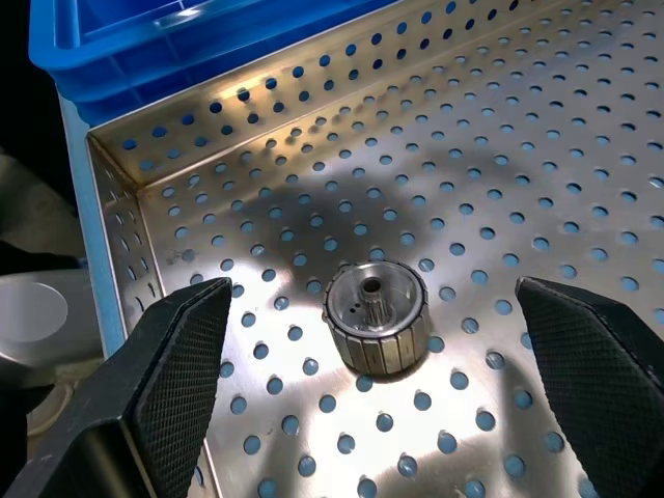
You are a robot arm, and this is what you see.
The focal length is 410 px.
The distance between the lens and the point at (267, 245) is 18.7 cm.
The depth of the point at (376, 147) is 20.7 cm.
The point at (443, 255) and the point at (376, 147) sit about 7.0 cm from each other.
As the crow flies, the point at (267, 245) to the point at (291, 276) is 2.1 cm.
